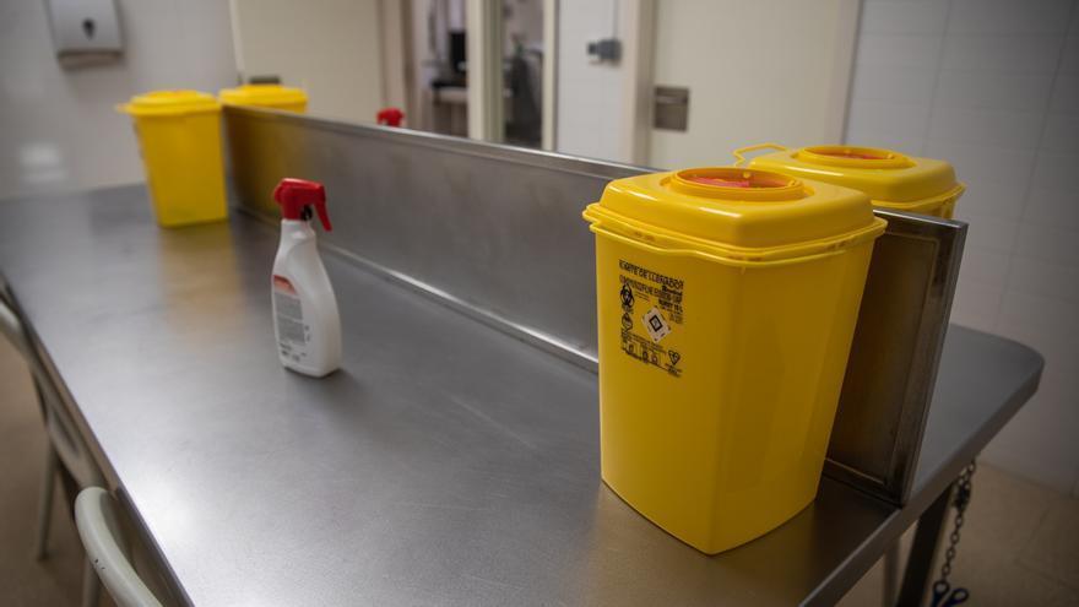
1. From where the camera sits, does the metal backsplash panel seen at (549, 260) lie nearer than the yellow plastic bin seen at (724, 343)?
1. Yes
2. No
2
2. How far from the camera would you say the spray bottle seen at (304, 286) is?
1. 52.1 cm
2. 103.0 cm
2
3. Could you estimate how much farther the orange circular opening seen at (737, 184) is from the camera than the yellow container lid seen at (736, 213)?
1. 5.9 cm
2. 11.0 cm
2
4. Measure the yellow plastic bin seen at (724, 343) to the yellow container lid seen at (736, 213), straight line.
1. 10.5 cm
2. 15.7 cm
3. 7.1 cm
1
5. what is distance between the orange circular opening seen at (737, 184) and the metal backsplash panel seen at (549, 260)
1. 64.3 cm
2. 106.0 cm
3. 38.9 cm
3
